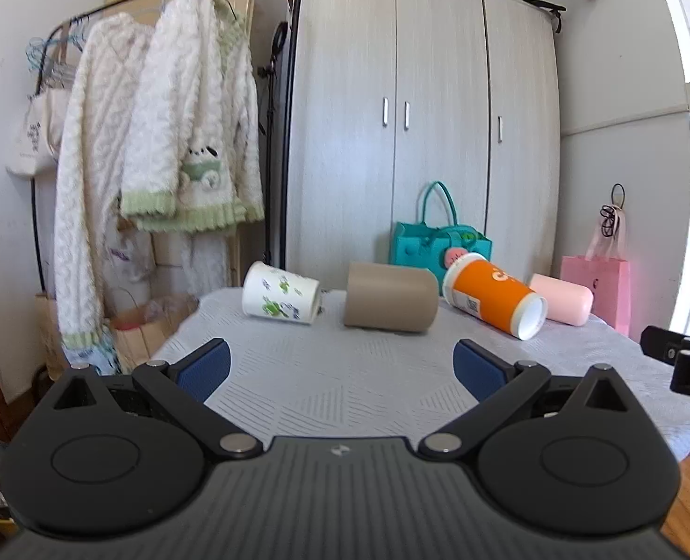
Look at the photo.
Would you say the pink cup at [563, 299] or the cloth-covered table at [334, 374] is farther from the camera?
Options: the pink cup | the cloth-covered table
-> the pink cup
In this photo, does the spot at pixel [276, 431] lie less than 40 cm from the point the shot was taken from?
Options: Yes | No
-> Yes
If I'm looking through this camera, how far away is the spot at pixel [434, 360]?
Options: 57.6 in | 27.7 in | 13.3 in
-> 13.3 in
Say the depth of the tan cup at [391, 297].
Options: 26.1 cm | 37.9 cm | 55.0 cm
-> 37.9 cm
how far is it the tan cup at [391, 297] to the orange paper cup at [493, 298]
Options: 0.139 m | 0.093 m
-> 0.139 m
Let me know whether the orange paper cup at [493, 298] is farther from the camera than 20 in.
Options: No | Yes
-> No
